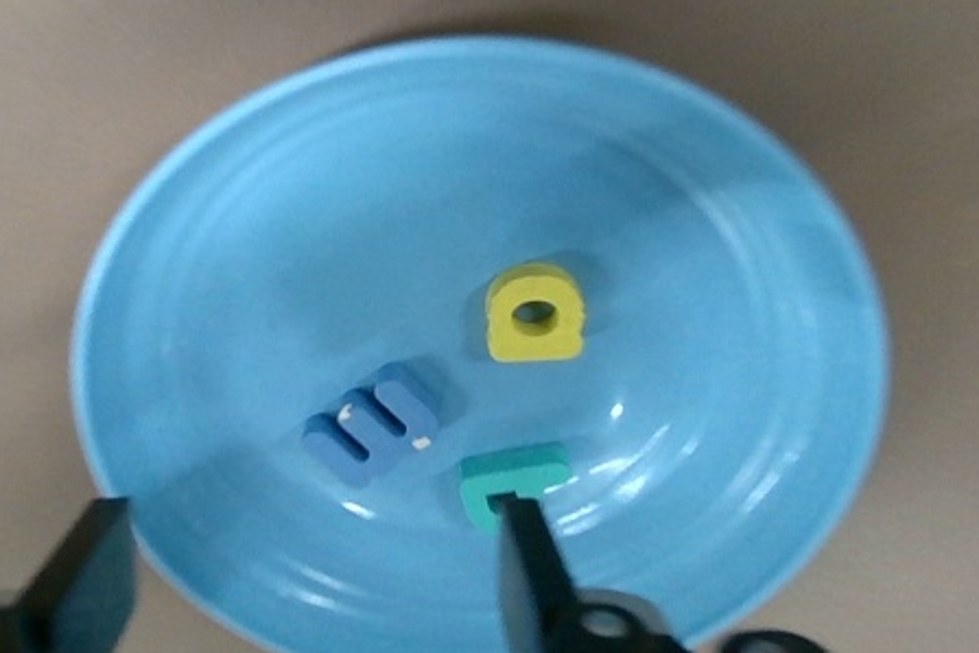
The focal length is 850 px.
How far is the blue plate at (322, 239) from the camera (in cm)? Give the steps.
Real size ≈ 19.3 cm
Edges: (90, 460), (861, 258)
Size in pixels = sqrt((861 - 90)^2 + (460 - 258)^2) = 797 px
Distance = focal length * real size / size in pixels = 850 * 19.3 / 797 = 20.6 cm
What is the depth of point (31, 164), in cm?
21.8
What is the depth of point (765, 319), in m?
0.210
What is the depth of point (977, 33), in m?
0.190
